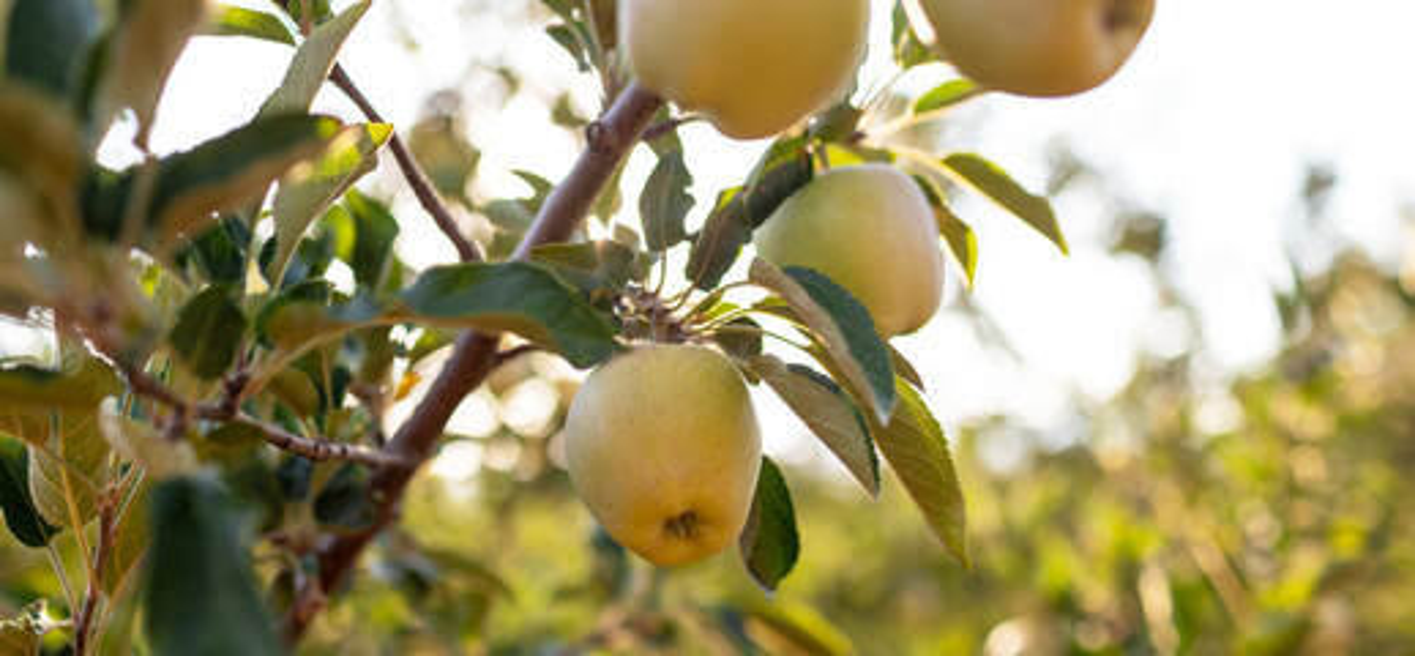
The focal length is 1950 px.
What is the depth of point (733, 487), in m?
0.663
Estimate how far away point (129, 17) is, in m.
0.519
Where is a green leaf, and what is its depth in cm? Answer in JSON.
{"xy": [465, 310], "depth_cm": 56.8}
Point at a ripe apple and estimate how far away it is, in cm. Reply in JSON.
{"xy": [665, 452], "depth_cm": 65.1}
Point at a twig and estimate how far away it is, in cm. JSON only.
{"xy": [482, 345], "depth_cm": 76.1}
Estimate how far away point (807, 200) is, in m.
0.748
